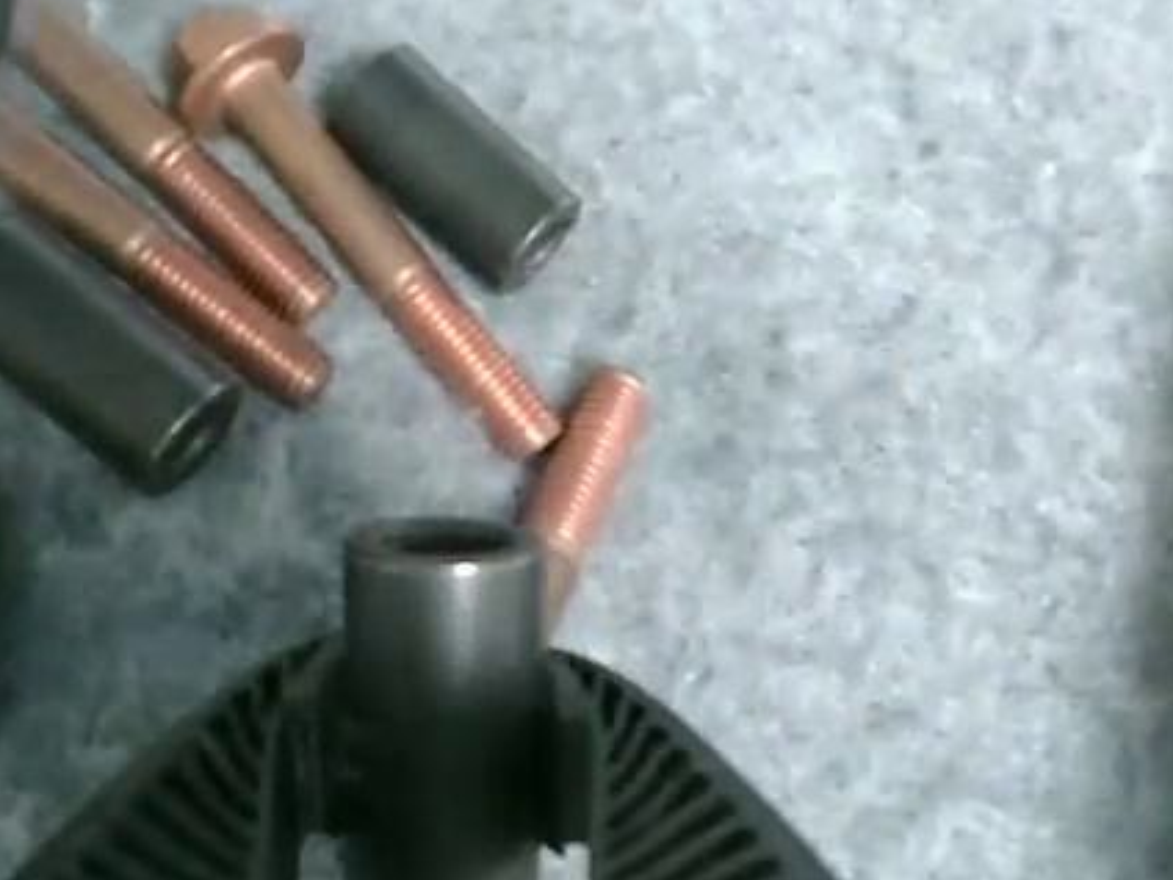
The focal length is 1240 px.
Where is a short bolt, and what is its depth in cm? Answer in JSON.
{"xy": [576, 480], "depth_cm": 16.0}
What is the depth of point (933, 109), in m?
0.205
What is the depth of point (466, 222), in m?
0.166
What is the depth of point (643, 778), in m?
0.106
